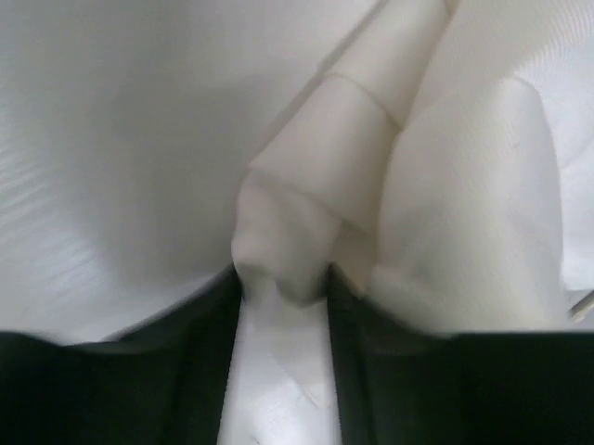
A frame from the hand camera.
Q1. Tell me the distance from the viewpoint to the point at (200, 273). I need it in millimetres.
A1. 146

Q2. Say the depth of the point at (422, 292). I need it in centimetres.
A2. 12

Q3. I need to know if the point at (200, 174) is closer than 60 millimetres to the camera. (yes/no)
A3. No

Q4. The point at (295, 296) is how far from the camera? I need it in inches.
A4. 6

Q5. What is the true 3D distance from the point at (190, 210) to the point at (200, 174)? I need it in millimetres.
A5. 14

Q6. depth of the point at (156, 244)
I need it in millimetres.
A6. 131

